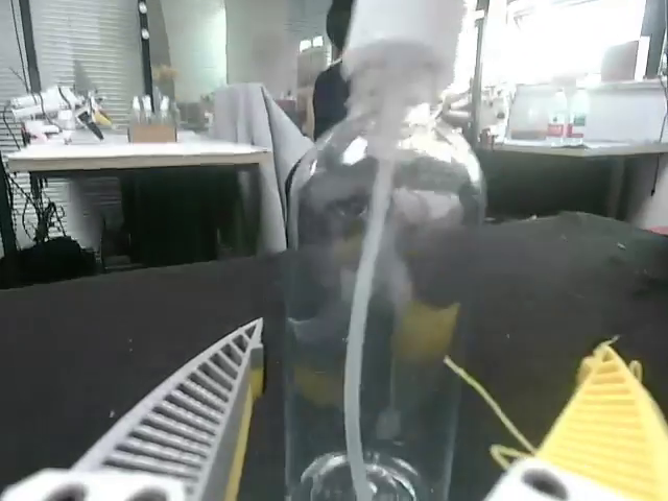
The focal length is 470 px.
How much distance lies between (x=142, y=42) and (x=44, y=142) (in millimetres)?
1004

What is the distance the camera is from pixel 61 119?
126.2 cm

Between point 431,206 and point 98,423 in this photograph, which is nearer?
point 431,206

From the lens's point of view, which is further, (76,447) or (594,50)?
(594,50)

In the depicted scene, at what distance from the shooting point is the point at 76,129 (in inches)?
51.94

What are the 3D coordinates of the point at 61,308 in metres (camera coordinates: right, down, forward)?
(-0.147, 0.036, 0.269)

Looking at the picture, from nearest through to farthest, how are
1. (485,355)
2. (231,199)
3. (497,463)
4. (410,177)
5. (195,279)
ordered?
(410,177)
(497,463)
(485,355)
(195,279)
(231,199)

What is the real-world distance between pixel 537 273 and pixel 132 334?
0.27 m

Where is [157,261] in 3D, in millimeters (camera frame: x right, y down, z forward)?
(-512, 51, 1475)

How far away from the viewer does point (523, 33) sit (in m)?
2.42

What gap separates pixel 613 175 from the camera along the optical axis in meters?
1.76

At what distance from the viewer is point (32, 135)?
1.22 metres

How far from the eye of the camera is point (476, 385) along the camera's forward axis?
8.02 inches

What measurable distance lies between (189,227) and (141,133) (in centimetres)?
35.8

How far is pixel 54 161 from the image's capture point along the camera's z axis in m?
1.03

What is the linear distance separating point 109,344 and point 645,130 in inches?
87.65

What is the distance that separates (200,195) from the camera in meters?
1.39

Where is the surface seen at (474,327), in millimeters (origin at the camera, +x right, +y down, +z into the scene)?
(83, 45, 260)

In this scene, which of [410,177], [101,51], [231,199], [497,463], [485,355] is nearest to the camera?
[410,177]

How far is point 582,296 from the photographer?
0.987ft

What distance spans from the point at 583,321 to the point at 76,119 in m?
1.39

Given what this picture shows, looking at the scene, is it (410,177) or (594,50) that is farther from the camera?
(594,50)

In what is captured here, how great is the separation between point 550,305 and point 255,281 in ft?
0.61
